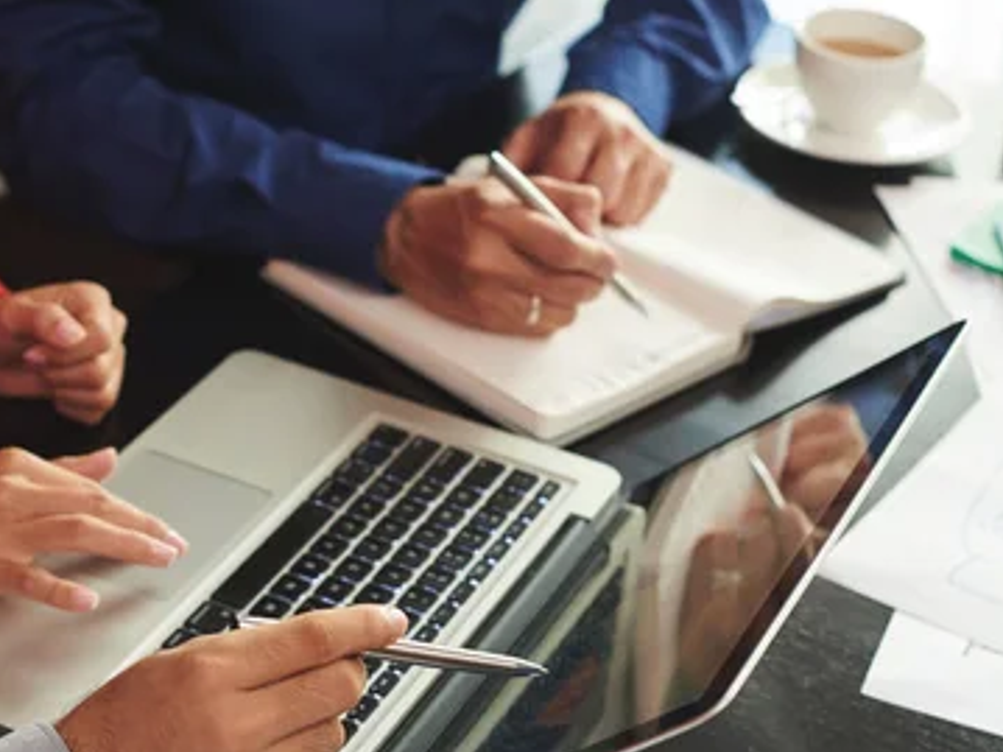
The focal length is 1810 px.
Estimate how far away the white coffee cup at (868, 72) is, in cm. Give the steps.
Edge pixels: (795, 63), (924, 63)
Physical size ~ 10.1 cm
Apparent size = 924 - 795 = 129 px
Distance = focal length * physical size / apparent size = 1810 * 10.1 / 129 = 141.7 cm
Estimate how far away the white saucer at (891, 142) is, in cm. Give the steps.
Edge pixels: (731, 100), (964, 133)
Physical size ~ 18.7 cm
Apparent size = sqrt((964 - 731)**2 + (133 - 100)**2) = 235 px
Distance = focal length * physical size / apparent size = 1810 * 18.7 / 235 = 144.0 cm
